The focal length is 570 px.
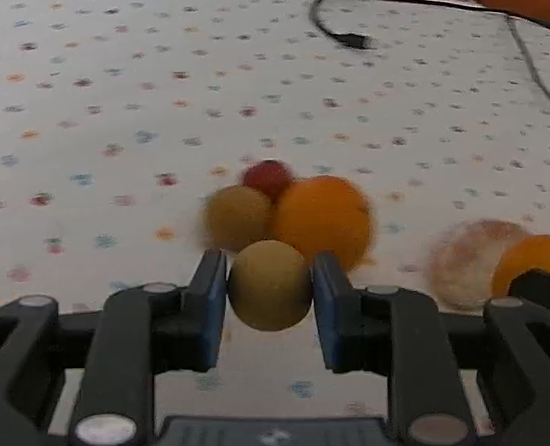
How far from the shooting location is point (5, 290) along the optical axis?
0.614 feet

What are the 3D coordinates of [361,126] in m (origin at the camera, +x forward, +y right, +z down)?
(0.325, 0.050, -0.056)

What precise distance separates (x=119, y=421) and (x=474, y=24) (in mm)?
557

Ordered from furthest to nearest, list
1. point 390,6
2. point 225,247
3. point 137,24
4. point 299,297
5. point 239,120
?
point 390,6 > point 137,24 > point 239,120 > point 225,247 > point 299,297

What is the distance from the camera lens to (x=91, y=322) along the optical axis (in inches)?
3.86

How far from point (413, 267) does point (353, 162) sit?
7.2cm

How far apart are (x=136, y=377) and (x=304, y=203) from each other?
0.479ft

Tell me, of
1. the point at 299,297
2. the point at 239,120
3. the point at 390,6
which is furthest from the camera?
the point at 390,6

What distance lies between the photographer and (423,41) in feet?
1.467

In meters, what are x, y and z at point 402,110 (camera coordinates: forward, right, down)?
(0.354, 0.082, -0.071)

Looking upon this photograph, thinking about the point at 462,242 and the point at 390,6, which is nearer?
the point at 462,242

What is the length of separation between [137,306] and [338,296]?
0.040 m

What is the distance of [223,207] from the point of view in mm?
223

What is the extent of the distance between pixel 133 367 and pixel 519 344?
5.8cm

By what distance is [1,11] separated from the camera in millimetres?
306

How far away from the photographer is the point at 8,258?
0.196 metres

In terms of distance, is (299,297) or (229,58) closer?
(299,297)

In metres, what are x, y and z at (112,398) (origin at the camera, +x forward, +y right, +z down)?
(0.071, -0.021, 0.024)

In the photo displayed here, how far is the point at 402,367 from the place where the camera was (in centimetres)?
7.9

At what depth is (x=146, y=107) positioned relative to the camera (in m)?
0.282

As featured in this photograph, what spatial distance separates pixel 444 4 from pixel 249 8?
0.246 metres

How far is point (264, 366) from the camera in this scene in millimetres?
199
